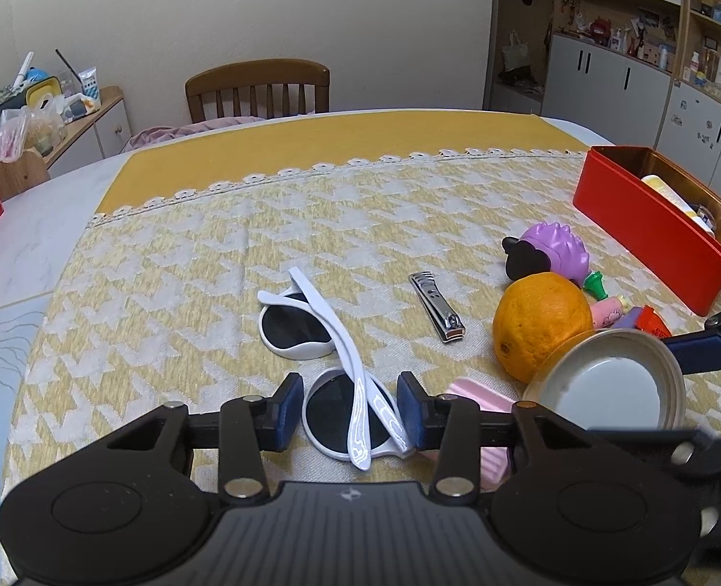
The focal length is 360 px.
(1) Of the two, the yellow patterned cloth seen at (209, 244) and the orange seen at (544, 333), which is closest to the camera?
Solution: the orange
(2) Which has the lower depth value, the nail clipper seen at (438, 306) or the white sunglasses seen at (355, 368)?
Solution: the white sunglasses
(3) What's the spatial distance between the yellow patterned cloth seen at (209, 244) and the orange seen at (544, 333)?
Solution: around 23.0cm
